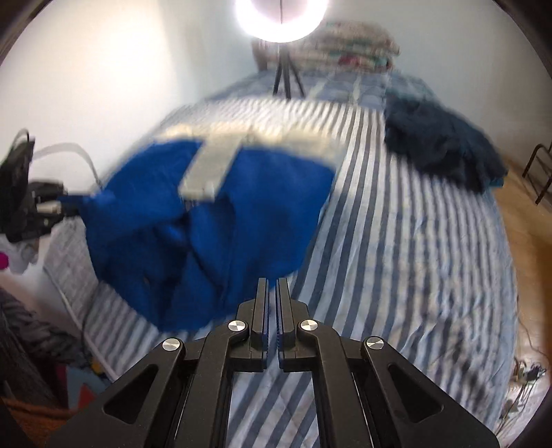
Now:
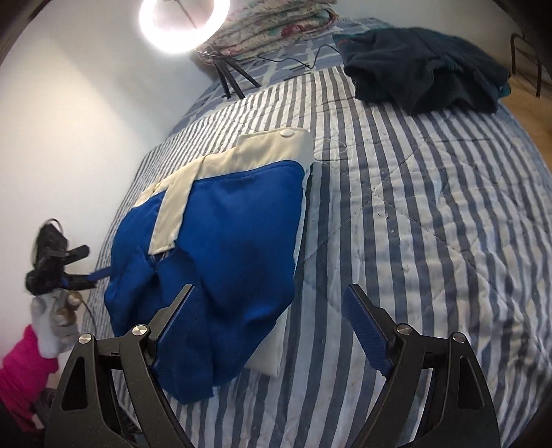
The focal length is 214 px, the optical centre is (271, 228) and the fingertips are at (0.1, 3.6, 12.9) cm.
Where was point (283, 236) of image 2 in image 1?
[310, 212]
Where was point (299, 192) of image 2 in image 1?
[328, 188]
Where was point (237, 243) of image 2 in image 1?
[275, 207]
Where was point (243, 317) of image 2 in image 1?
[262, 268]
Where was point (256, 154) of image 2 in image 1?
[302, 148]
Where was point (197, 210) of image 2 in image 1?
[239, 172]
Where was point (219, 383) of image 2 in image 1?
[217, 316]
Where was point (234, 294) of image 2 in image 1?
[263, 249]
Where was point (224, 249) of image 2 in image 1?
[262, 208]
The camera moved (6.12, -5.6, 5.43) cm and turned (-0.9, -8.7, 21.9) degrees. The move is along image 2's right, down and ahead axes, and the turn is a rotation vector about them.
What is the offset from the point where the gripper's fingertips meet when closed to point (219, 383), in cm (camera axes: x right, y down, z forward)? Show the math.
Match in image 1: (217, 316)
Lens distortion: too large to triangulate
Depth ~ 13.9 cm
Right of the camera ~ -4.3 cm
Down from the camera ~ 13.0 cm
From the fingertips = (right, down, depth) - fingertips = (-4.3, 13.0, 13.9) - (0.1, 3.6, 12.9) = (-4.4, 9.4, 1.0) cm
Between the fingers? no
